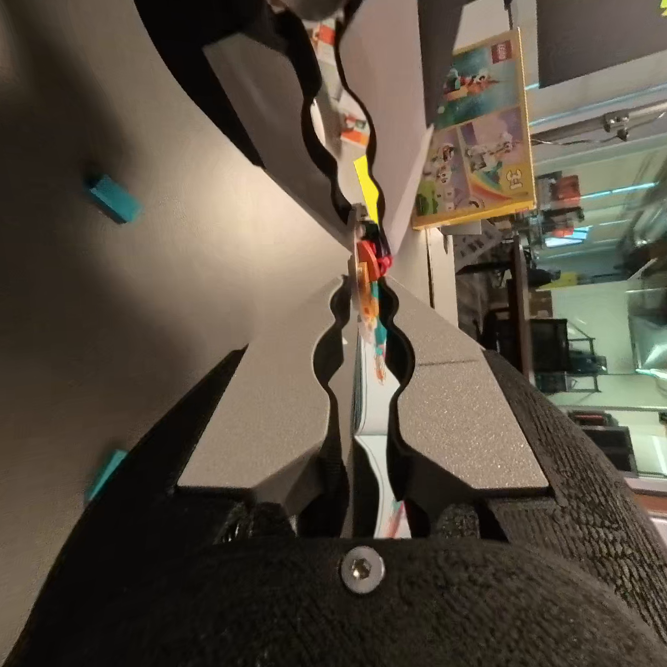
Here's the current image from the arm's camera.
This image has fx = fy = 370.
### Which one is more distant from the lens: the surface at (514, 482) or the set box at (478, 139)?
set box at (478, 139)

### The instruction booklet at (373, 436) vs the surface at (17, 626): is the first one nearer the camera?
no

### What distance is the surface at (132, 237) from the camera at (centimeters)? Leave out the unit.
15

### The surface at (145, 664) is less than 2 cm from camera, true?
no

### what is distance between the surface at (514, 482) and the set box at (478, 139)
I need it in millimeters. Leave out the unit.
436

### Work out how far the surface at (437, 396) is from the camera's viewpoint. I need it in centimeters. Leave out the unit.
8

